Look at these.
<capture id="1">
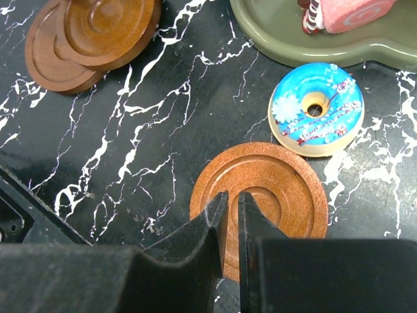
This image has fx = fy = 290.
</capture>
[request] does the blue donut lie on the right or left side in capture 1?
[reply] Right.
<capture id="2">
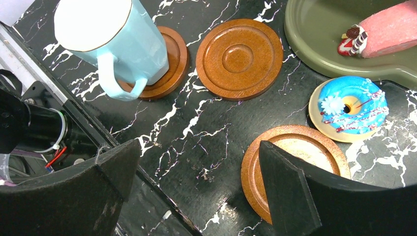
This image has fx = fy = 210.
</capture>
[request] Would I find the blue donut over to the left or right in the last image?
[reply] Right.
